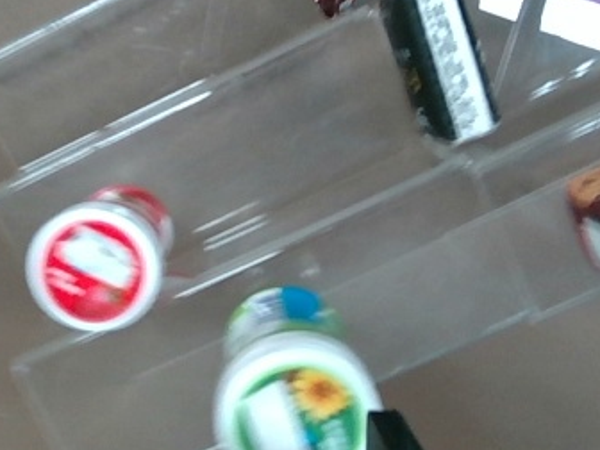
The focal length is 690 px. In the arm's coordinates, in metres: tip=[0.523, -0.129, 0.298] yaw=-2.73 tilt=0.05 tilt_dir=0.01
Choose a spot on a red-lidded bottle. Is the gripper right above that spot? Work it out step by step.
Red-lidded bottle: at (99, 263)
Where the gripper would land: (219, 211)
Error right in the image ≈ -0.044 m
Error up in the image ≈ 0.004 m
Image right, in the arm's axes = (cos(yaw), sin(yaw)) = (cos(-2.73), sin(-2.73)) = (-0.916, -0.400)
Image up, in the arm's axes = (-sin(yaw), cos(yaw)) = (0.400, -0.916)
Move = error right × image right + error up × image up = -0.044 × (-0.916, -0.400) + 0.004 × (0.400, -0.916) = (0.042, 0.014) m
Goal = tip + move = (0.523, -0.129) + (0.042, 0.014) = (0.565, -0.115) m
Length of the move = √(0.042² + 0.014²) = 0.044 m
Lined up (within 0.02 m)? 0.044 ≥ 0.02, so no
